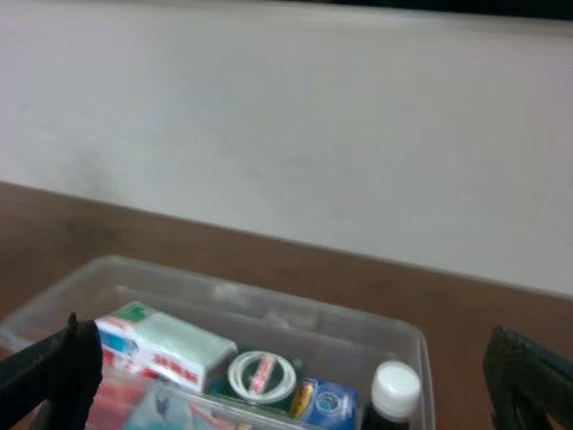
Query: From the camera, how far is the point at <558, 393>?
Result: 7.0 cm
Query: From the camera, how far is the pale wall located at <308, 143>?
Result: 60.0 cm
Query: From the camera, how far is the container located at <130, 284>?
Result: 39.3 cm
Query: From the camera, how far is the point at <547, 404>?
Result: 7.3 cm
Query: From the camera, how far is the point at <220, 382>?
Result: 32.7 cm
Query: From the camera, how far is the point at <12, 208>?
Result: 70.2 cm
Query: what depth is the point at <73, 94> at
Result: 68.5 cm
